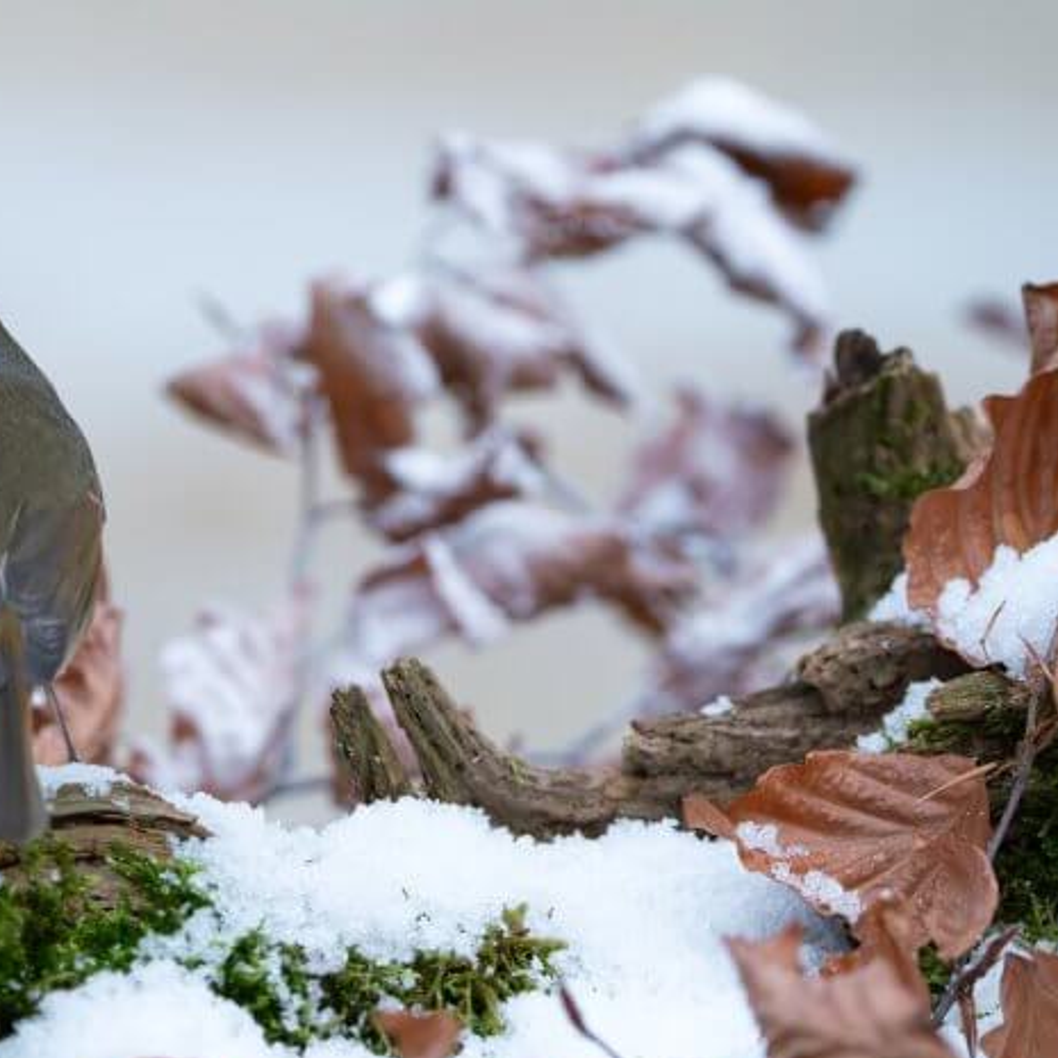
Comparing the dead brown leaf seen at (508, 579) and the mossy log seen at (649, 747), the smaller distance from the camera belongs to the mossy log.
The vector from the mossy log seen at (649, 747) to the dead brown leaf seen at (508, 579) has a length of 7.0 inches.
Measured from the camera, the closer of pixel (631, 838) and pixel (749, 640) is pixel (631, 838).
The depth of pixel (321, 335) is 31.6 inches.
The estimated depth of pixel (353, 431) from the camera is 32.0 inches.
